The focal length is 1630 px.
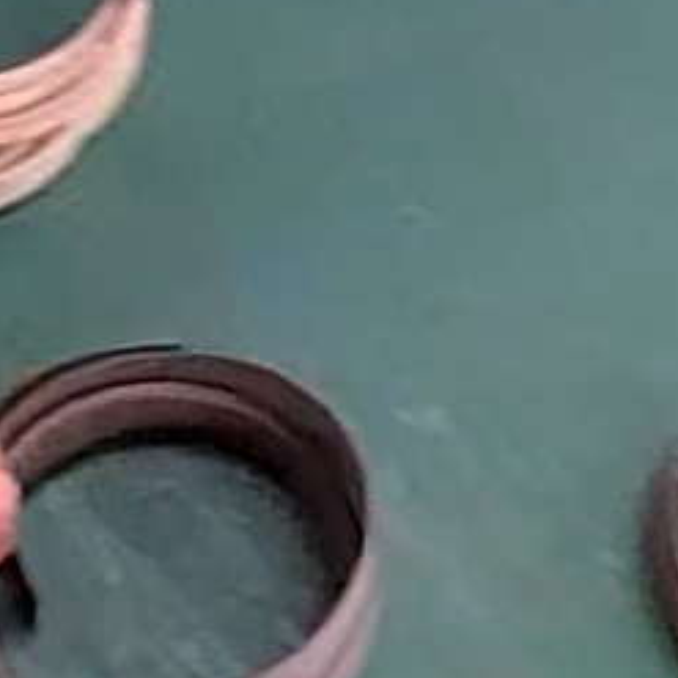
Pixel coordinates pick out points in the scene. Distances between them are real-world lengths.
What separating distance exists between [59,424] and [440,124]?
0.537 metres

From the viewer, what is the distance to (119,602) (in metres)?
0.575

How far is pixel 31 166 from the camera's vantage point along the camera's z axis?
61.6 centimetres

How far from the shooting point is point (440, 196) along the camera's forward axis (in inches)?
42.08

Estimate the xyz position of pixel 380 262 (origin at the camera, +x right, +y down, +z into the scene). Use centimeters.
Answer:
(2.8, -5.2, 111.8)

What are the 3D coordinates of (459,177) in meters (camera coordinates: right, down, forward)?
(0.077, -0.103, 1.052)

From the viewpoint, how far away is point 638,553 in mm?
605

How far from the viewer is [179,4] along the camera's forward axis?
1.072m

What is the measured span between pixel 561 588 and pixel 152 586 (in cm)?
15.0

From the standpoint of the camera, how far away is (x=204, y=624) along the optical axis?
578 mm

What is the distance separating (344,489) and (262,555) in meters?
0.038

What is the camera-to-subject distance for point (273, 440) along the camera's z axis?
22.87 inches

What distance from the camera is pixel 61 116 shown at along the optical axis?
62.4cm

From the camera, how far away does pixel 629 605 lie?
1.958 ft

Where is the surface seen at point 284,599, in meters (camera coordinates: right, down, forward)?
(-0.020, 0.094, 0.582)
